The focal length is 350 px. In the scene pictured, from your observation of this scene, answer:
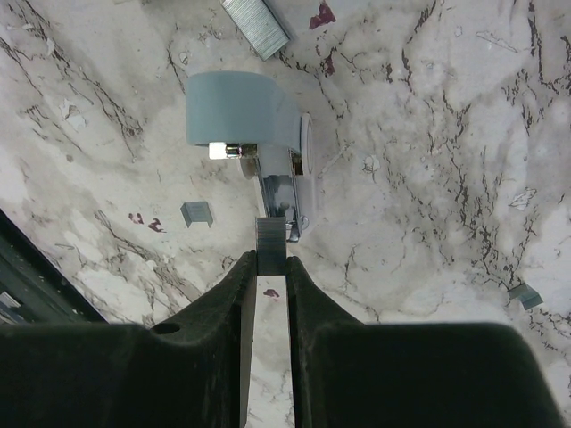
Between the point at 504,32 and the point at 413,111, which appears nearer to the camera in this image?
the point at 504,32

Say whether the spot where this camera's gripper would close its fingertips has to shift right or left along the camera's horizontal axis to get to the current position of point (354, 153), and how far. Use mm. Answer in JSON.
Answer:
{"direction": "right", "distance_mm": 35}

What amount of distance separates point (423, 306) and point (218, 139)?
0.568 feet

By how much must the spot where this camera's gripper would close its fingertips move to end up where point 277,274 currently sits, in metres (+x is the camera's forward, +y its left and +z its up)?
(-0.001, -0.001, -0.005)

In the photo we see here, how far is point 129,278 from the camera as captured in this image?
0.752ft

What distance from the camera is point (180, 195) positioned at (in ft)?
0.595

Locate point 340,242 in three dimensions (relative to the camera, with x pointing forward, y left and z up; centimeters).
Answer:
(18.4, -2.7, -1.3)

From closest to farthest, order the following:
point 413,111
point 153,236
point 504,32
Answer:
point 504,32
point 413,111
point 153,236

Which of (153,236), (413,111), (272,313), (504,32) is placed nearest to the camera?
(504,32)

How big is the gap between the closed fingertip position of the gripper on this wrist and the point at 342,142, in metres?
0.059

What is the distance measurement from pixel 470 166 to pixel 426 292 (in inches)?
3.21

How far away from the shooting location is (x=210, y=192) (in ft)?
0.580

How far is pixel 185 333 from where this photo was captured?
6.8 centimetres

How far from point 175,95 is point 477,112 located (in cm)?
12.3

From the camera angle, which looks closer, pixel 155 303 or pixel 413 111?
pixel 413 111

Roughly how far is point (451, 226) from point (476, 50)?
0.260 ft

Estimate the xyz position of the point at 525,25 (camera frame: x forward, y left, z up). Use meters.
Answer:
(0.116, -0.079, 0.064)

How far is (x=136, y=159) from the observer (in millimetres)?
171

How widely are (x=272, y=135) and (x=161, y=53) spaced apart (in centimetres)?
8.5

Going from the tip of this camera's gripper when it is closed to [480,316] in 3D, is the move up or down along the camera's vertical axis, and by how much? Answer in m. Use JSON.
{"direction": "down", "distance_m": 0.039}

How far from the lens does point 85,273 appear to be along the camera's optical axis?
233 mm

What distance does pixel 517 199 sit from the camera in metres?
0.154

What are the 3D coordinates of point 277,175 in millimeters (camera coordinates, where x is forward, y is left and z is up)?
(141, 4, 17)

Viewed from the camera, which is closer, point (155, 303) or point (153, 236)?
point (153, 236)

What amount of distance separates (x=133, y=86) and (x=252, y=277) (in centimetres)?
10.0

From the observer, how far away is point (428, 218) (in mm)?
167

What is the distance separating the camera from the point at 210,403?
0.062 m
